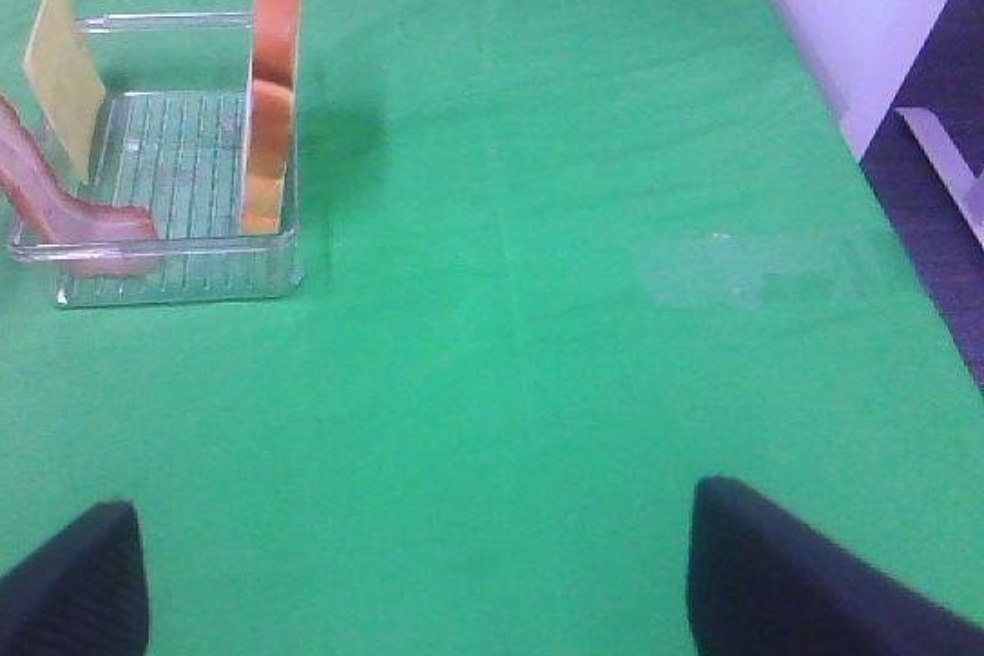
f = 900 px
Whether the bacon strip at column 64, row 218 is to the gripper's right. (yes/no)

no

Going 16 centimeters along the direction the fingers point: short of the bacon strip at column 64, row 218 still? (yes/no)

yes

